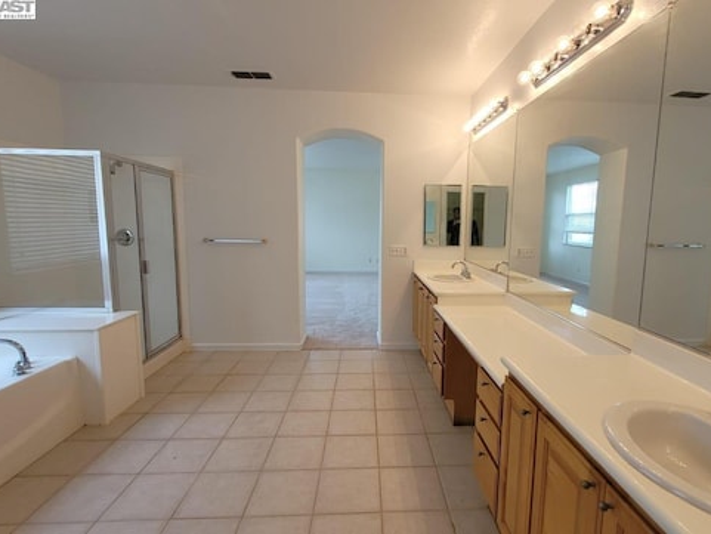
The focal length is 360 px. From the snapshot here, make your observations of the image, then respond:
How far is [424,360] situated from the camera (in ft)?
11.1

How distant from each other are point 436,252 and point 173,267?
269 centimetres

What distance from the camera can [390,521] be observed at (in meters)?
1.64

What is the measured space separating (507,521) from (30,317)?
3322mm

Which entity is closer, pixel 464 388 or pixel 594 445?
pixel 594 445

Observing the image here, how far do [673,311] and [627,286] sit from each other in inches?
8.7

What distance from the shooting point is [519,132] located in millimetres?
2380

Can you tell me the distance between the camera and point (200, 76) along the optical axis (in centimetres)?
343

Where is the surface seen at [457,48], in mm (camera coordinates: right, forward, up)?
(767, 2579, 1615)

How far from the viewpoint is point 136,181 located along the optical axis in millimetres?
3383

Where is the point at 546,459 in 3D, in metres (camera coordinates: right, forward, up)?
(0.60, 1.06, -0.60)

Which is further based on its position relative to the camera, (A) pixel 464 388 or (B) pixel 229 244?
(B) pixel 229 244

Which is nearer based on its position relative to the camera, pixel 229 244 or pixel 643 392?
pixel 643 392

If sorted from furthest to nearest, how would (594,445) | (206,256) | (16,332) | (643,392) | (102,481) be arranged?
(206,256) > (16,332) > (102,481) > (643,392) > (594,445)

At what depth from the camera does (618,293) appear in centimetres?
146

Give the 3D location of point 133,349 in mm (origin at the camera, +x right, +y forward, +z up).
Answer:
(-1635, 2908, -621)

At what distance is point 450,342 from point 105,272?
8.62 ft

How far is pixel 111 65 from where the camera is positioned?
3.32 metres

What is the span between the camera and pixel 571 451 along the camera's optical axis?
93 centimetres

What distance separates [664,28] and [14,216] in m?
4.26

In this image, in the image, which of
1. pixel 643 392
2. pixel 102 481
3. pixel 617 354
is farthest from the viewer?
pixel 102 481

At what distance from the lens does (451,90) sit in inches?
134

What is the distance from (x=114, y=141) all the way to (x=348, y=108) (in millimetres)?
2280
